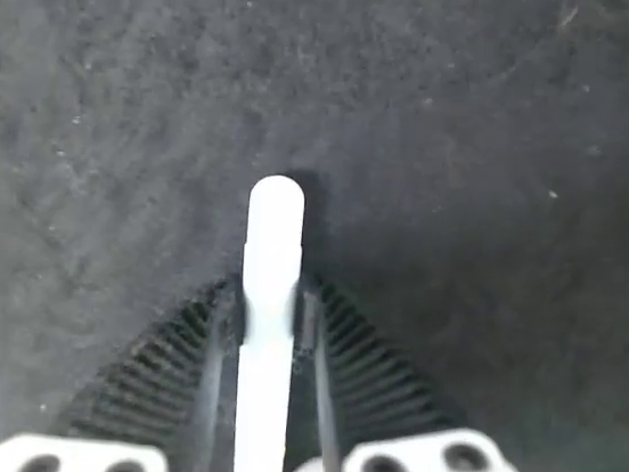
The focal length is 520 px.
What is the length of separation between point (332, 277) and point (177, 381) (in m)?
0.047

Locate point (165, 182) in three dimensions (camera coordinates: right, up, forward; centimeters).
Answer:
(-3.5, 1.2, 12.0)

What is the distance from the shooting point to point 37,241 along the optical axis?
127 millimetres

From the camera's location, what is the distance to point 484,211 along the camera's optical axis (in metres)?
0.122

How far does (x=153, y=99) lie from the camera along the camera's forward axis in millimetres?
113

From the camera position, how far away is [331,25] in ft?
0.352

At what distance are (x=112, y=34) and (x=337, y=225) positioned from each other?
0.065m

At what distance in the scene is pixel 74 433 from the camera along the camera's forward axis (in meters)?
0.083

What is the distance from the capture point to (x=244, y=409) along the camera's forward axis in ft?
0.446

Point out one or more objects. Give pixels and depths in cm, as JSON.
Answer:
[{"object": "white stick", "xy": [272, 237], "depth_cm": 12.5}]

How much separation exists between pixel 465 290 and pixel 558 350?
0.099 feet

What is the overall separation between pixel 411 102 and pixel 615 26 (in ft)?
0.140

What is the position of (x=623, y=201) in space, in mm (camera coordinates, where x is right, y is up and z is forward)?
(70, 8, 120)

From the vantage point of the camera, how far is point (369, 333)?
112mm

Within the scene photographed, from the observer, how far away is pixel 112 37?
10.8 cm
